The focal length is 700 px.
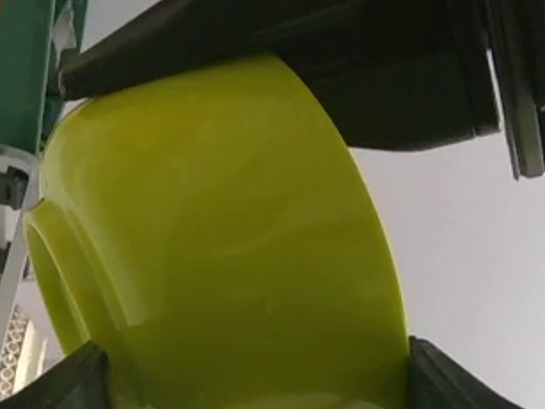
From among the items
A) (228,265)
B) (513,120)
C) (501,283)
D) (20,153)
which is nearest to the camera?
(228,265)

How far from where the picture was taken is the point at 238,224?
0.124 m

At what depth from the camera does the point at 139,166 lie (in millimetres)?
129

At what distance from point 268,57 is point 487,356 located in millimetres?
768

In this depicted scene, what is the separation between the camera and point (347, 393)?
13.0 centimetres

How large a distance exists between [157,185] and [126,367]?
0.115 ft

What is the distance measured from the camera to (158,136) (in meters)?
0.131

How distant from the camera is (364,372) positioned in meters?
0.130

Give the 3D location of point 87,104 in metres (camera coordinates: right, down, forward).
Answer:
(-0.039, -0.021, 0.147)

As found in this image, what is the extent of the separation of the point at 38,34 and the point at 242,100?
319 mm

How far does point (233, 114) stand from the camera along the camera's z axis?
0.131 metres

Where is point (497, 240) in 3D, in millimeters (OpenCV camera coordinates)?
(252, 41, 779)

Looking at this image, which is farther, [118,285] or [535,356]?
[535,356]

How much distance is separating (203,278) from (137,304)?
0.044ft

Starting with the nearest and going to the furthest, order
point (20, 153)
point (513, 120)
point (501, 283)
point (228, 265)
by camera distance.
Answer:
point (228, 265), point (513, 120), point (20, 153), point (501, 283)

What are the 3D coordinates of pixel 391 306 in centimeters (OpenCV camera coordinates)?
(2.2, 1.9, 12.9)

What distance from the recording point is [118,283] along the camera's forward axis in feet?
0.419

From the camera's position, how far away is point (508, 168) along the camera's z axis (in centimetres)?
75.0

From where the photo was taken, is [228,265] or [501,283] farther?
[501,283]

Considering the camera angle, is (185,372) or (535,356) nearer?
(185,372)

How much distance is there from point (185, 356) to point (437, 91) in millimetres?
72

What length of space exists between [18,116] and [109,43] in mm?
322

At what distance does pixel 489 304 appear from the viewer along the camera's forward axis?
807 millimetres
